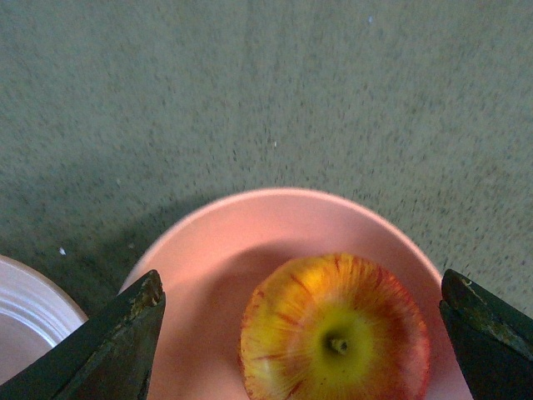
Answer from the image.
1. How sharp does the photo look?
The photo looks somewhat soft and slightly blurry.
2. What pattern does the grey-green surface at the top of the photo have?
It is covered in small pale specks.
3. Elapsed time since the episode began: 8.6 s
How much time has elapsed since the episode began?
8.6 seconds have elapsed since the episode began.
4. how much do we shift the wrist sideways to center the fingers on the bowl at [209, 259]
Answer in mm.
left 34 millimeters
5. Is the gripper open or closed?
It is open.
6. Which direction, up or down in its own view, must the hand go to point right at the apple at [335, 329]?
down
